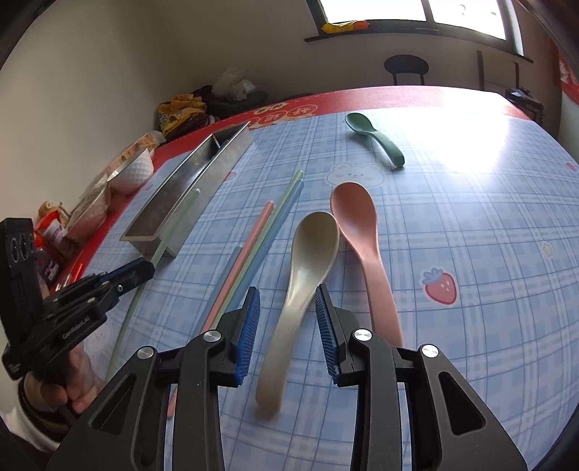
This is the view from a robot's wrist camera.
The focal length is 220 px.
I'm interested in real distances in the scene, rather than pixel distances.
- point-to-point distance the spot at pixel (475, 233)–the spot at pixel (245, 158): 0.333 m.
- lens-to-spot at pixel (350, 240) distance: 0.159 m.
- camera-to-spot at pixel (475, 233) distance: 0.135 m.
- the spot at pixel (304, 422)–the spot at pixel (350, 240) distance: 0.127 m.
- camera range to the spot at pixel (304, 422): 0.099 m.
